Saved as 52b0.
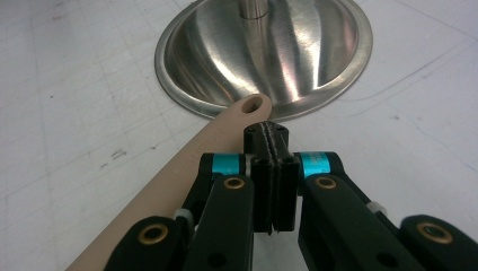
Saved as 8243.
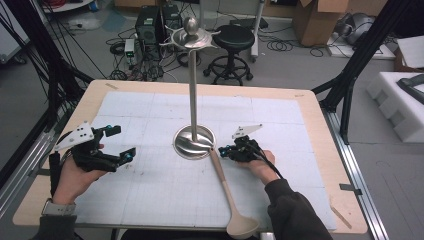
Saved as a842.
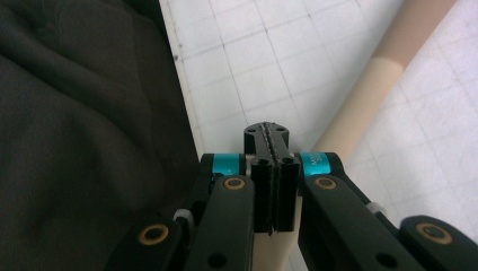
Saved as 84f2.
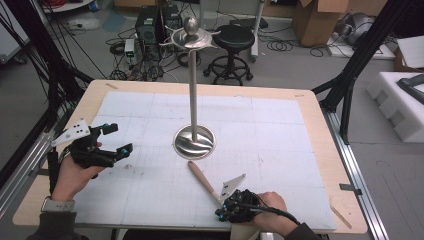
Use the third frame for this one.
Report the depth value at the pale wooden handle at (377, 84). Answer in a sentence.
The pale wooden handle at (377, 84) lies at roughly 105 mm from the camera.
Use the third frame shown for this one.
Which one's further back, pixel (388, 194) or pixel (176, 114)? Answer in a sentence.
From the camera's viewpoint, the farther of pixel (388, 194) and pixel (176, 114) is pixel (176, 114).
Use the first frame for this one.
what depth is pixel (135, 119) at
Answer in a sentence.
The distance between the lens and pixel (135, 119) is 149 mm.
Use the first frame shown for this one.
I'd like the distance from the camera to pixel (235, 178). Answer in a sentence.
Relative to the camera, pixel (235, 178) sits at a depth of 65 mm.
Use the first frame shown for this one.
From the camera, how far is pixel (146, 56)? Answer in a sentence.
In camera coordinates, pixel (146, 56) has a depth of 181 mm.
